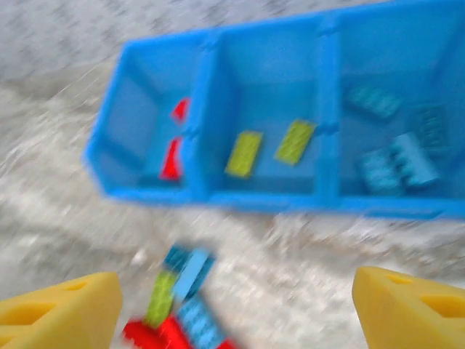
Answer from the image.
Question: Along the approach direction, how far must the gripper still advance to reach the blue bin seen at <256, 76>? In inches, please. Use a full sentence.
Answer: For the fingertips to be even with the blue bin seen at <256, 76>, the arm must advance 16.0 in.

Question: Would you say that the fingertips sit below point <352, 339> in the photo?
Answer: No.

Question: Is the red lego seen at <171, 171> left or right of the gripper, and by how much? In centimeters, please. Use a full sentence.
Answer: The lateral move that lines the hand up with the red lego seen at <171, 171> is 9.2 cm to the left.

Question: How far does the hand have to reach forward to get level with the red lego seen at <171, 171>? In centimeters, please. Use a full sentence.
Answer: In the pointing direction, the distance still to close between the jaws and the red lego seen at <171, 171> is 31.9 cm.

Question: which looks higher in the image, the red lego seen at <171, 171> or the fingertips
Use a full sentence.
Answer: In the image, the red lego seen at <171, 171> appears higher than the fingertips.

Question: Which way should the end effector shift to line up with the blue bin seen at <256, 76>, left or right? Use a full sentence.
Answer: From the hand's current position, the blue bin seen at <256, 76> is to the right.

